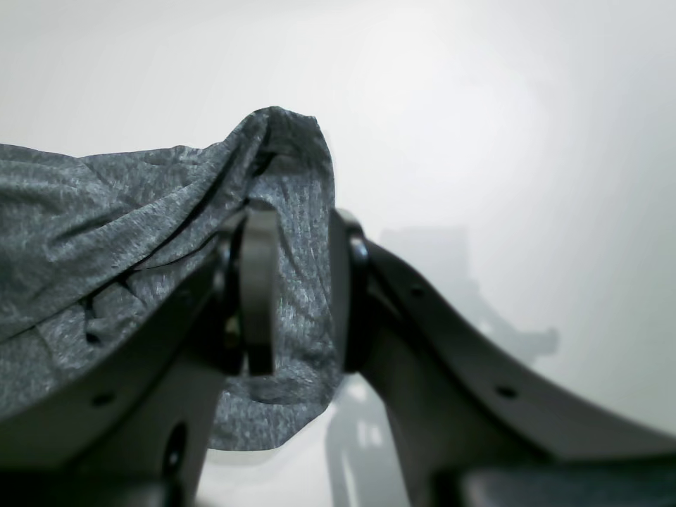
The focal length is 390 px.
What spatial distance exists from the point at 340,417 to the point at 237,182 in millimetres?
171

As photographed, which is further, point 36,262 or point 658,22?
point 658,22

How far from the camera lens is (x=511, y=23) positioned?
325mm

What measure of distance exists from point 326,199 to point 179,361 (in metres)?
0.223

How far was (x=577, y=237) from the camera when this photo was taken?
0.945 feet

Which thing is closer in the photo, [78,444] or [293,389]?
[78,444]

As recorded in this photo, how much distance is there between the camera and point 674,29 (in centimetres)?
33.2

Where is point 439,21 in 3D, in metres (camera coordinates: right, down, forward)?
(0.081, -0.188, 0.323)

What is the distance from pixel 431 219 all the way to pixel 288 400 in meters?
0.160

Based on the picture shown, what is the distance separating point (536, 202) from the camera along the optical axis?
292mm

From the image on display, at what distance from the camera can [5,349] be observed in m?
0.257

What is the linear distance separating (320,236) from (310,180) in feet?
0.140

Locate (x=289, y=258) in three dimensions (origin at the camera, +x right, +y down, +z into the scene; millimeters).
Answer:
(-35, 4, 270)

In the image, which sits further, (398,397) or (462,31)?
(462,31)

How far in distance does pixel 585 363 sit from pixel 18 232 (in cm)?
38.9

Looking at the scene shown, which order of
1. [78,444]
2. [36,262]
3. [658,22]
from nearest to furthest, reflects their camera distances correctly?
[78,444] → [36,262] → [658,22]

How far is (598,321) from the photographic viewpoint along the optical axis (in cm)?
27.6

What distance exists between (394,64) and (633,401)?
288 mm

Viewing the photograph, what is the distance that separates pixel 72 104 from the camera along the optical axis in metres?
0.296

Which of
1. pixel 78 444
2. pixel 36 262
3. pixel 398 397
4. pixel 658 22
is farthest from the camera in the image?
pixel 658 22

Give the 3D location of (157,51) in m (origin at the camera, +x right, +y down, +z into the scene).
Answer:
(-0.152, -0.169, 0.309)

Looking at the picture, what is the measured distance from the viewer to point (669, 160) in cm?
30.5

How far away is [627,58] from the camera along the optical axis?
324 mm
